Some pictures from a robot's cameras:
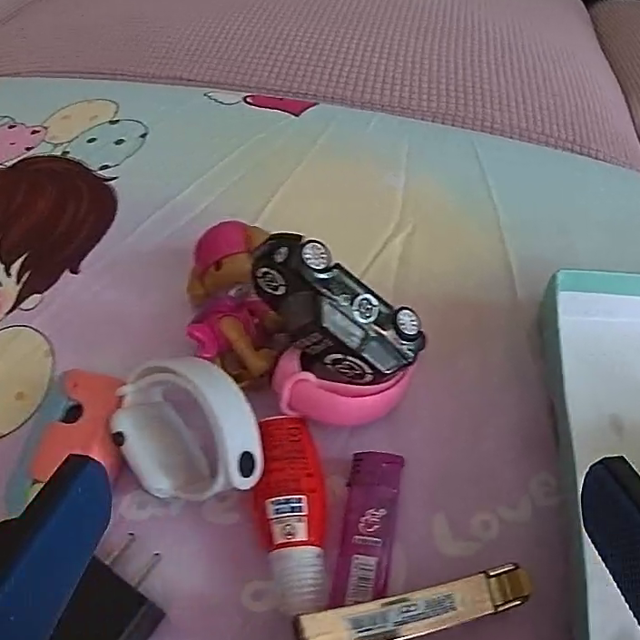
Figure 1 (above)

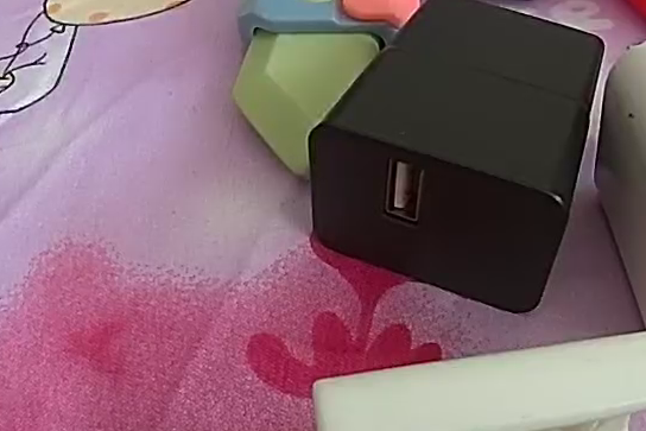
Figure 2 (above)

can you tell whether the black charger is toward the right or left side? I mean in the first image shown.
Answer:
left
